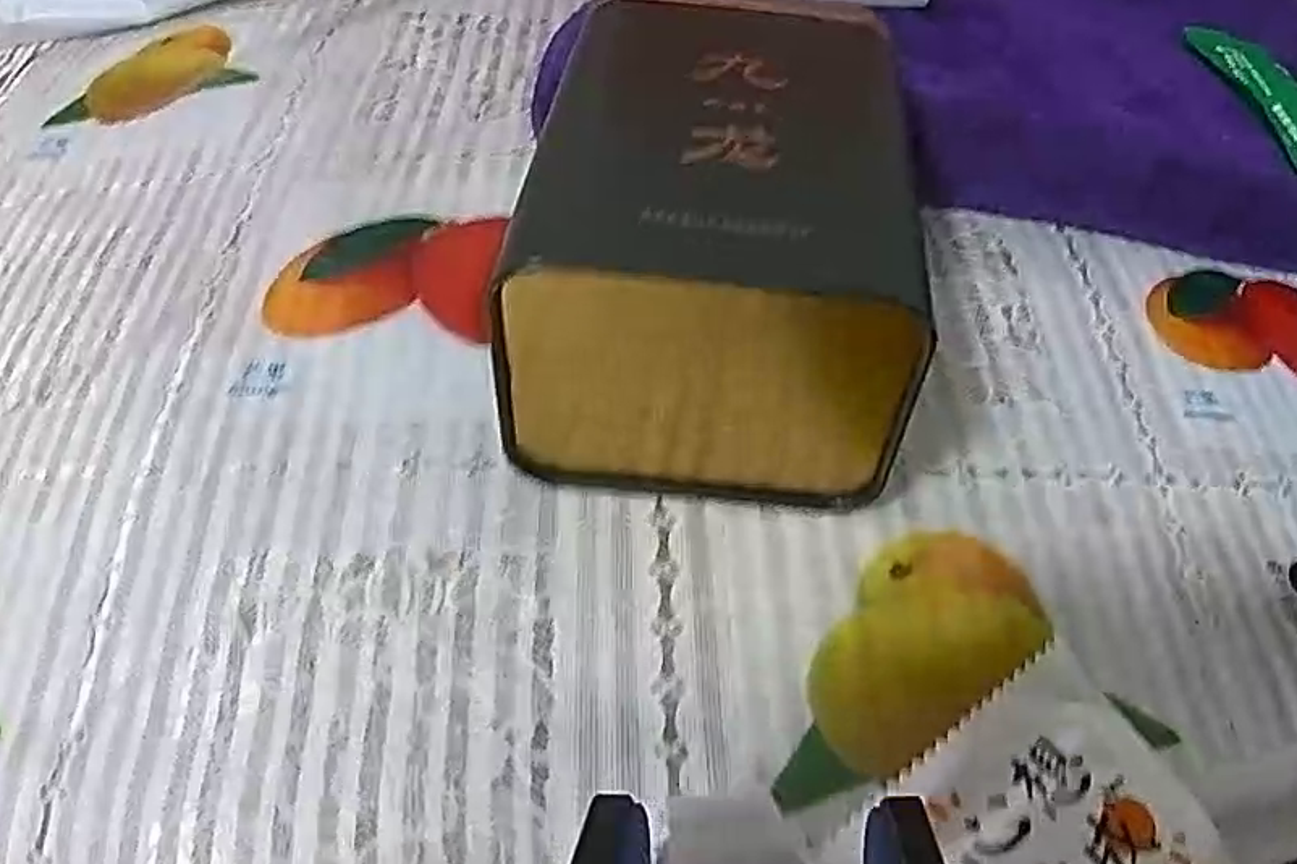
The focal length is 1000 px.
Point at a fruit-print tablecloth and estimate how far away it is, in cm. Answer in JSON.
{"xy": [206, 584], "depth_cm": 18.8}
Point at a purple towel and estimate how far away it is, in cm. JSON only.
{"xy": [1095, 83], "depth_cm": 33.7}
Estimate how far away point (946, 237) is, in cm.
27.6
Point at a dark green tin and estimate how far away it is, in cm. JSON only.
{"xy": [723, 245], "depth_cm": 16.7}
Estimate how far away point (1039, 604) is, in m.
0.210
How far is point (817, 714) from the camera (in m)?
0.189
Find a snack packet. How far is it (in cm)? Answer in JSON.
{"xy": [1063, 827], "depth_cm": 17.1}
